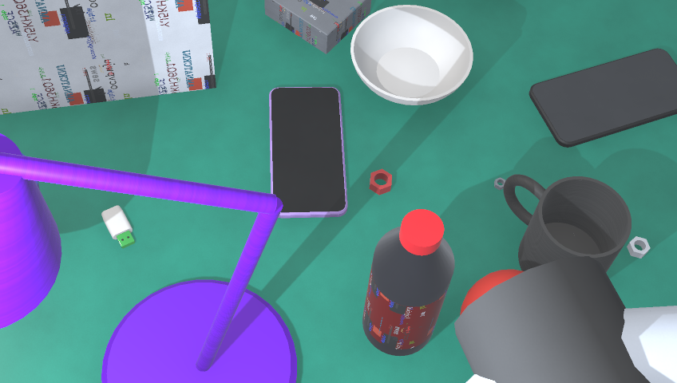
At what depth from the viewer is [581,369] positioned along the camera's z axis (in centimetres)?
40.2

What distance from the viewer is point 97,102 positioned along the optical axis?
2.967 feet

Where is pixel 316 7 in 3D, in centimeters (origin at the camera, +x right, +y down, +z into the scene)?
(-2.2, -18.1, 94.1)

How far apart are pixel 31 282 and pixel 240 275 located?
13.7 cm

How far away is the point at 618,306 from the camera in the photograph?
430 millimetres

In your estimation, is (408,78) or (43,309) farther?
(408,78)

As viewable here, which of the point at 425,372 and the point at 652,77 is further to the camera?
the point at 652,77

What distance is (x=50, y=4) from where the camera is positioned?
2.572ft

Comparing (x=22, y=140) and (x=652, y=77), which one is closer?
(x=22, y=140)

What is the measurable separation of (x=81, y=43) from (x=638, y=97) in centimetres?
52.5

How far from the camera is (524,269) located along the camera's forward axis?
32.68 inches

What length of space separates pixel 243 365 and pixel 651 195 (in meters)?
0.41

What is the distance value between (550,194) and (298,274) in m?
0.22

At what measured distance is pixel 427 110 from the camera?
92.0 centimetres

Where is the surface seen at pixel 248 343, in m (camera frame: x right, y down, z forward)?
(-0.072, 0.122, 0.769)

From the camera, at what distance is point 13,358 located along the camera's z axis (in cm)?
77.1

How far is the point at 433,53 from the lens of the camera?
0.95 meters
